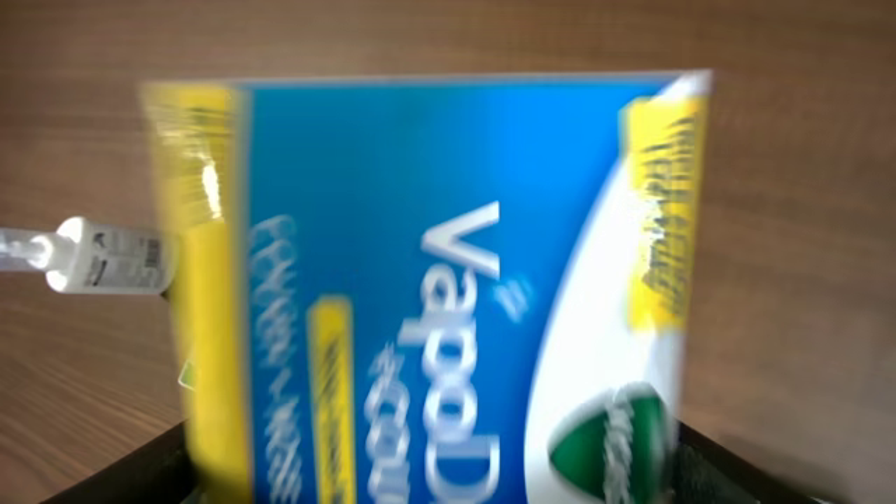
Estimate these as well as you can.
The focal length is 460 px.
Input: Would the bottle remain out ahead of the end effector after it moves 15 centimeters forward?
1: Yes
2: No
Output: 1
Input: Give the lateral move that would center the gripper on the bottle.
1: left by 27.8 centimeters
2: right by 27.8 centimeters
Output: 1
